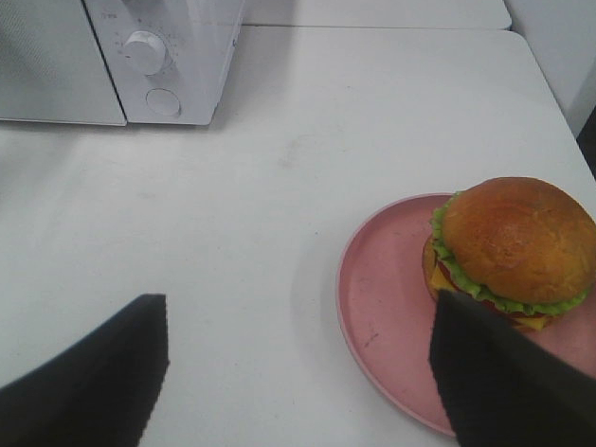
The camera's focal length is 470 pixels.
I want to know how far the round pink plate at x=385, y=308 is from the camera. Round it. 0.39 metres.
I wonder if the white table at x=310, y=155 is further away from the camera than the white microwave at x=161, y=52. Yes.
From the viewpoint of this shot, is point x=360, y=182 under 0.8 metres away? Yes.
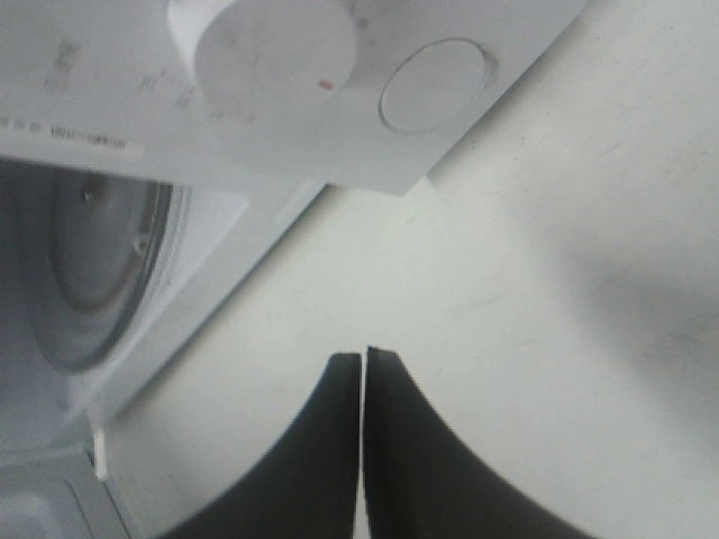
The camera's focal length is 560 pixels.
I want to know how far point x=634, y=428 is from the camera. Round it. 0.16 metres.
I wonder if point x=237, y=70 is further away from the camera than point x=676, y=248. No.
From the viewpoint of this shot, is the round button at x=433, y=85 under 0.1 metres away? No.
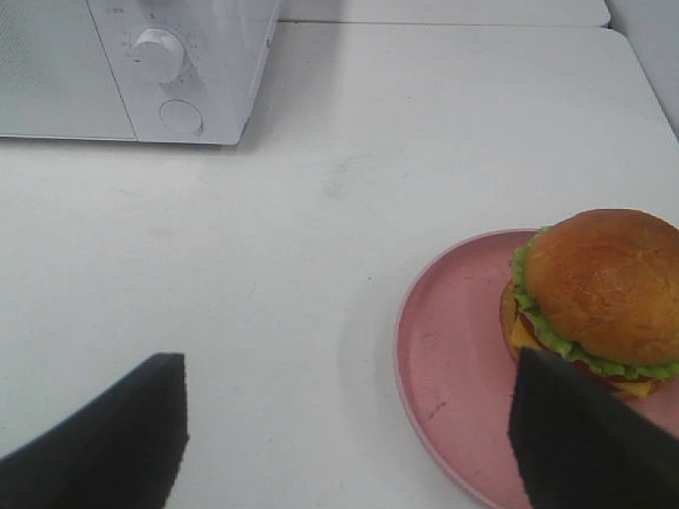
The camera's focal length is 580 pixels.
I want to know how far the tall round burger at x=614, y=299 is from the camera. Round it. 0.32 metres.
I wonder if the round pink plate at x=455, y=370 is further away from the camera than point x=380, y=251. No.
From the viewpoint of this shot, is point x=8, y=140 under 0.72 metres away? Yes.
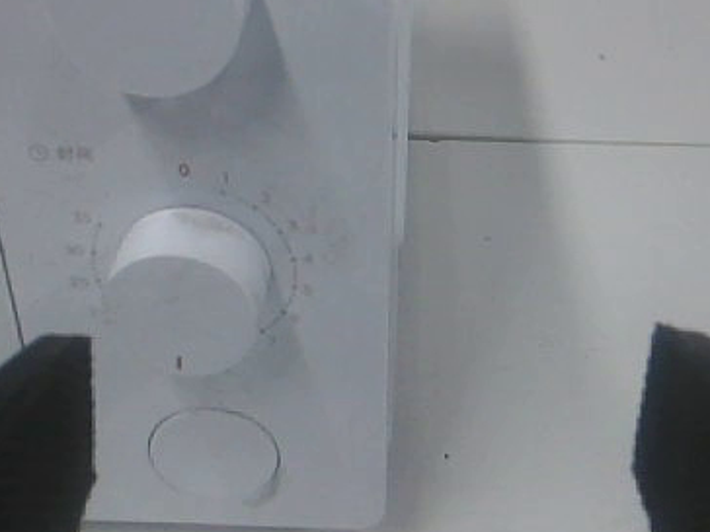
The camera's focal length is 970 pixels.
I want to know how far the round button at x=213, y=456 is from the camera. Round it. 0.27 metres.
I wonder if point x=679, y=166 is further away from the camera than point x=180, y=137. Yes.
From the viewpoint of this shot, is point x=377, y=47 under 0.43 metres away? Yes.
